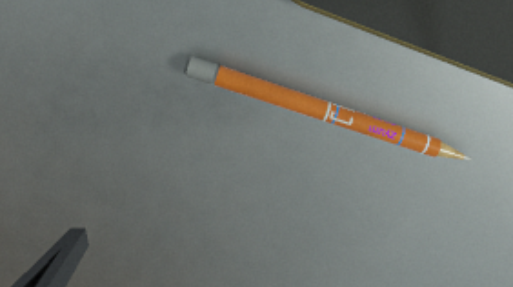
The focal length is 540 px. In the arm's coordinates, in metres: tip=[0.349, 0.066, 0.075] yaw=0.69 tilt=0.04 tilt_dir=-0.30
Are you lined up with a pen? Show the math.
Pen: pixel (319, 108)
Where the gripper would land: (310, 115)
Offset right in the image ≈ 0.003 m
Offset up in the image ≈ 0.004 m
Image right, in the arm's axes = (cos(yaw), sin(yaw)) = (cos(0.69), sin(0.69)) = (0.771, 0.637)
Image up, in the arm's axes = (-sin(yaw), cos(yaw)) = (-0.637, 0.771)
Move = offset right * image right + offset up * image up = 0.003 * (0.771, 0.637) + 0.004 * (-0.637, 0.771) = (0.000, 0.005) m
New position = tip + move = (0.349, 0.066) + (0.000, 0.005) = (0.349, 0.071) m
Length of the move = sqrt(0.000^2 + 0.005^2) = 0.005 m
Lined up (within 0.02 m)? 0.005 < 0.02, so yes
